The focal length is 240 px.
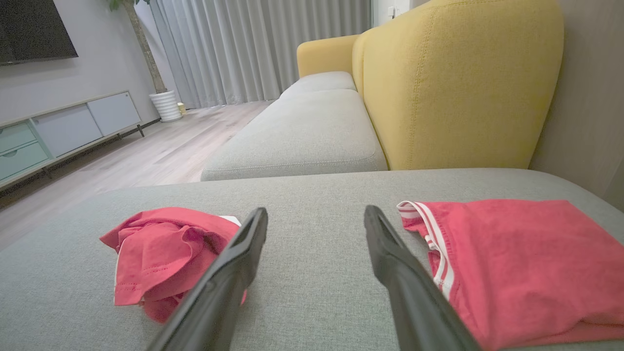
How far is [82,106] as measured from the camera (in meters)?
2.02

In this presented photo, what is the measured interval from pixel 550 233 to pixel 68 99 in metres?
3.42

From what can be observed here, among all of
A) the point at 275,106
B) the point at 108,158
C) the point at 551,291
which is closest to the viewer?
the point at 551,291

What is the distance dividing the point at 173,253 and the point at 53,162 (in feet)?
8.20

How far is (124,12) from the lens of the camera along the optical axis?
2839 mm

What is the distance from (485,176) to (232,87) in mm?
4042

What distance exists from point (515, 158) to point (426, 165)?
197mm

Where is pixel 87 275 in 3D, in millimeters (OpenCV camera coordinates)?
(-309, 111, 318)

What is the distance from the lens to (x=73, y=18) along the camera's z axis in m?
2.25

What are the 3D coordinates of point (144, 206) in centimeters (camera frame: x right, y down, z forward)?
(-33.4, 2.4, 47.1)

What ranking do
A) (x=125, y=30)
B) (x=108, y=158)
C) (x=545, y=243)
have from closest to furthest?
(x=545, y=243), (x=108, y=158), (x=125, y=30)

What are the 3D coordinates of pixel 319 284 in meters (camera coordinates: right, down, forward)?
(0.007, 0.097, 0.259)

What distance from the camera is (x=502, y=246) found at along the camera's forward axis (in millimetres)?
234

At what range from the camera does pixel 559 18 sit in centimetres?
41.3

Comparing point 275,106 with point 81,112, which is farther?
point 81,112

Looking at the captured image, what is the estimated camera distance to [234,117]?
2987 mm

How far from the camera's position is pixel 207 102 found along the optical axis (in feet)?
12.87

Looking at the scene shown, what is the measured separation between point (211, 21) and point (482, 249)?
428.2 cm

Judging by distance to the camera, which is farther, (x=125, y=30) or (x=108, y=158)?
(x=125, y=30)

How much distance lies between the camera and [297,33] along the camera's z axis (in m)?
3.31

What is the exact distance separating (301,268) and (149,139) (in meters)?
2.91

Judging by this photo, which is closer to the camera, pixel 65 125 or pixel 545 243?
pixel 545 243

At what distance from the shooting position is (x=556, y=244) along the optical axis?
23.0 cm
